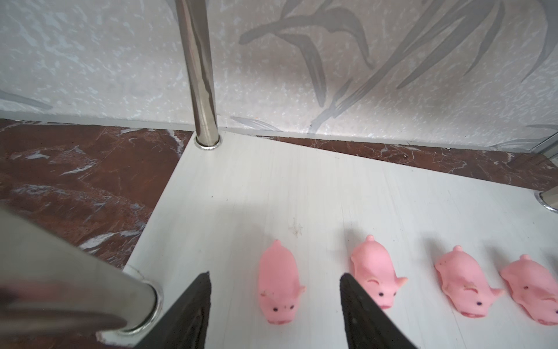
Distance of the pig at pixel (279, 287) from the lens? Roughly is fine. Answer: 133 mm
Please verify whether the lens is less than 900 mm from the point at (454, 98). (Y/N) Answer: Y
What's the distance from my viewpoint to the point at (60, 252)? Roughly is fine. Answer: 75 mm
Quick one: the point at (485, 231) or the point at (365, 309), which is farther out from the camera? Answer: the point at (485, 231)
From the camera's point of view, which is nearer: the point at (233, 158) or the point at (49, 238)? Answer: the point at (49, 238)
How far from the camera would you say the point at (364, 219) is? Roughly is fine. Answer: 204 mm
How much is the distance from the point at (485, 231) to the pig at pixel (279, 287)? Roughly is fine. Answer: 249 mm
